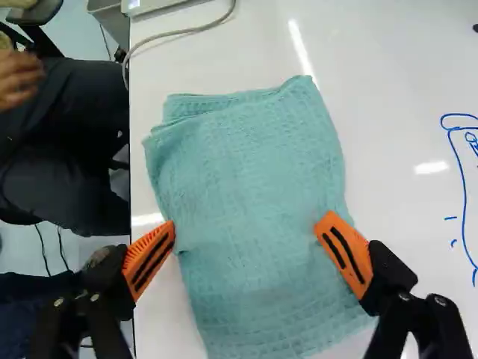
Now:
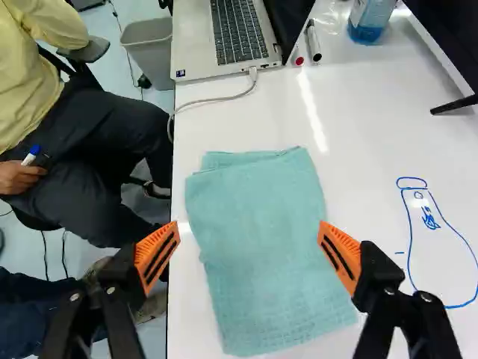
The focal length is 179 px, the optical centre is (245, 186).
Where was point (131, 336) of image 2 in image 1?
on the gripper
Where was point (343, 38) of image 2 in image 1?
out of view
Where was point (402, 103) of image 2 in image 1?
out of view
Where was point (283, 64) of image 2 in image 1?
out of view
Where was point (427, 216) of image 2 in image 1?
out of view
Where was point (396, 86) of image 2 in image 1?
out of view
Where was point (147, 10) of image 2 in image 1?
out of view
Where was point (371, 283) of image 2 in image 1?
on the gripper
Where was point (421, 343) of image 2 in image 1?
on the gripper
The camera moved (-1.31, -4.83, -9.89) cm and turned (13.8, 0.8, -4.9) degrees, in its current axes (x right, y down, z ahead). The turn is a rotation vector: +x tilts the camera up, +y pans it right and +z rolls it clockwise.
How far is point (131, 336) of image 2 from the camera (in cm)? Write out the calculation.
In image 1: it moves with the camera, so can't triangulate
Depth ≈ 8.2 cm
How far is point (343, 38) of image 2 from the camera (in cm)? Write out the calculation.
In image 1: out of view, so can't triangulate
Depth ≈ 37.9 cm
